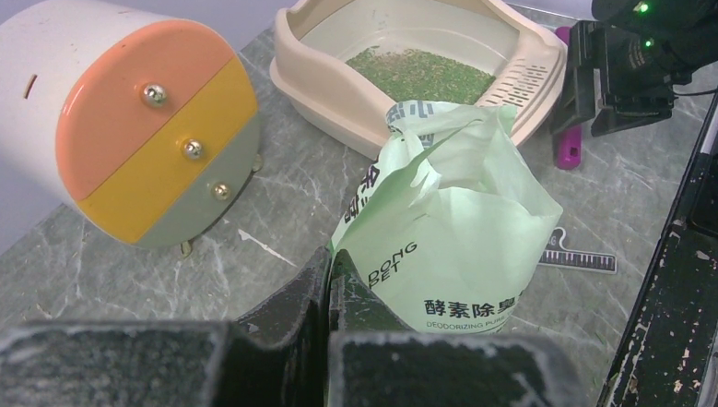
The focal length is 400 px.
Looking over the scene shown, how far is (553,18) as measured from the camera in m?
0.686

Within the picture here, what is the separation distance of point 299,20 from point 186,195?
0.294 meters

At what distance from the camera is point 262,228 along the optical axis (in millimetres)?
514

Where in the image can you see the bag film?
(459,225)

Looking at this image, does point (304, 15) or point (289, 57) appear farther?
point (304, 15)

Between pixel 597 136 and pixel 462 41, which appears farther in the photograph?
pixel 462 41

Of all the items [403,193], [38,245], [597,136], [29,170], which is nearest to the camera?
[403,193]

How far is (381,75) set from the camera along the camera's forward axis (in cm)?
64.2

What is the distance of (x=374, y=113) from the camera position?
442 millimetres

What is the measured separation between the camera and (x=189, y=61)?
386 mm

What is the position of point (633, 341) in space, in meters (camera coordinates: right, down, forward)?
(0.269, 0.135, 0.391)

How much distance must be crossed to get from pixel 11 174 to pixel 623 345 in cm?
75.3

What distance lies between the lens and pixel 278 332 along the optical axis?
7.3 cm

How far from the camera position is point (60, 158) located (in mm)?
318

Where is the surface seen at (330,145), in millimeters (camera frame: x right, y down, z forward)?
(-42, -84, 578)

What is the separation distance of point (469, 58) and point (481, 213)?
51.2 centimetres

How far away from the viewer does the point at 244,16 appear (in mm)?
716

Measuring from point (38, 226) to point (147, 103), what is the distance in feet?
1.184
